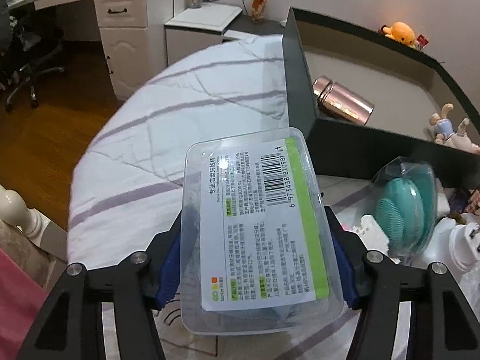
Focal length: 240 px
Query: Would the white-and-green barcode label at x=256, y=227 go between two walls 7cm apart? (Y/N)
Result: Y
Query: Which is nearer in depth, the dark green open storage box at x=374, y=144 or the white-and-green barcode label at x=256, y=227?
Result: white-and-green barcode label
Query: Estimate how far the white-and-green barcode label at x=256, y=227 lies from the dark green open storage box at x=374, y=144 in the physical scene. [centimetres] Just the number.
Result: 10.6
